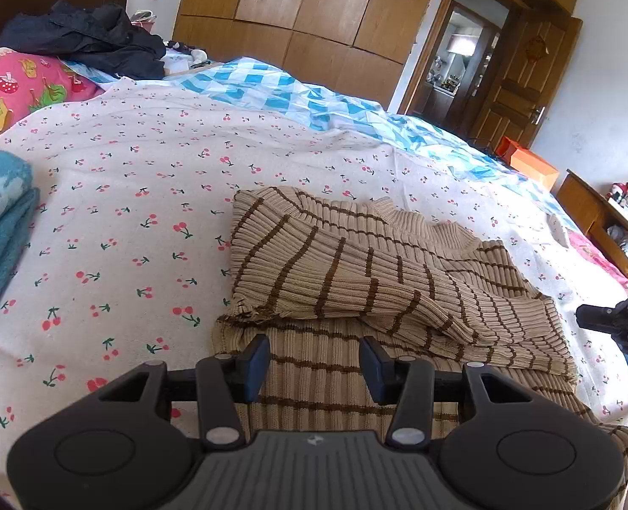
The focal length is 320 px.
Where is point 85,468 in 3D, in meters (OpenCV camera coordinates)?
(-0.045, 0.041, 0.038)

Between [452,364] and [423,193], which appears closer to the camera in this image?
[452,364]

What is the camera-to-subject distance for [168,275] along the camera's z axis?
7.93 inches

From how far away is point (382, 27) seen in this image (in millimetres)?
1730

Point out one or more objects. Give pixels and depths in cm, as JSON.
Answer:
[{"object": "sweater", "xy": [354, 272], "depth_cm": 22.6}, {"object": "sheet", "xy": [143, 186], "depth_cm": 26.4}]

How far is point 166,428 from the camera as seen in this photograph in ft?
0.184

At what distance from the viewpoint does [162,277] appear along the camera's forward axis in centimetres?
19.8

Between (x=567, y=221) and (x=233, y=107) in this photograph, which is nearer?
(x=233, y=107)

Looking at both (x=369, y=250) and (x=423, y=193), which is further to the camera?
(x=423, y=193)

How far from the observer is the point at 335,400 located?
0.535 feet

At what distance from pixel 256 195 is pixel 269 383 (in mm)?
172

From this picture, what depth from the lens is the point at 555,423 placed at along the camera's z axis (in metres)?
0.050

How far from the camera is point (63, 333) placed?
138mm

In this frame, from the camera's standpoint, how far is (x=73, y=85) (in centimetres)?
40.8

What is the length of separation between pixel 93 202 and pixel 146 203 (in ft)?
0.174

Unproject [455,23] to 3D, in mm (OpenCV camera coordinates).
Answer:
(2036, -3407, 3332)

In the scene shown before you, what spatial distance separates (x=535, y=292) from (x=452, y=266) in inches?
4.93

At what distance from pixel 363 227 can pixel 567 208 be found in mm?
1665
